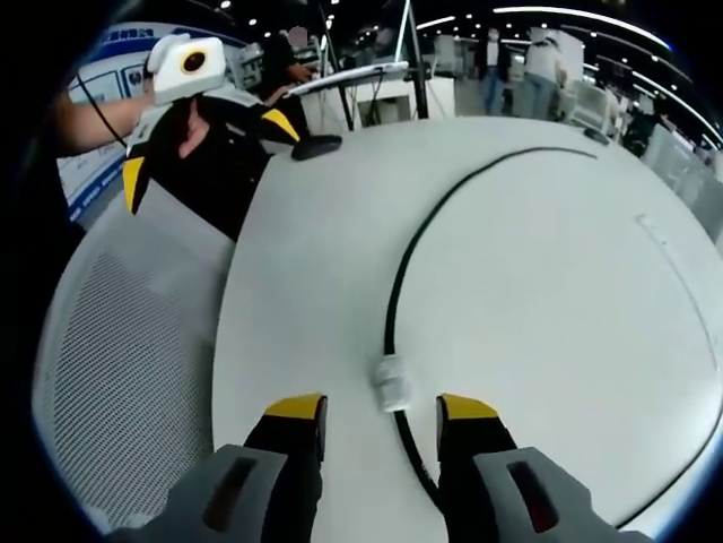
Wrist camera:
Camera-wise, the surface at (x=536, y=190) or the gland located at (x=392, y=384), which is closer? gland located at (x=392, y=384)
Say the depth of the surface at (x=513, y=241). Report lengths in inches. 7.6
What's the depth of the surface at (x=329, y=315) in this frame? Report lengths in inches. 7.0
How far is the surface at (x=414, y=209) beyond the surface at (x=491, y=386) as seen from the camera? Report lengths in inches. 4.6
How much further from the camera does the surface at (x=219, y=306) appear to be than the surface at (x=416, y=414)? Report lengths in inches. 4.3
